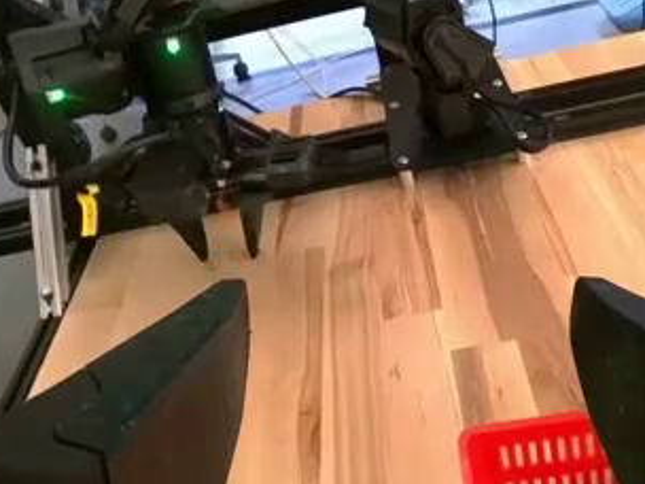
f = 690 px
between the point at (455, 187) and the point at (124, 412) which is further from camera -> The point at (455, 187)
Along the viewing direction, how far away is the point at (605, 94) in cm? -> 63 centimeters
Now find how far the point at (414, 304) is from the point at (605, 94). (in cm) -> 30 centimeters
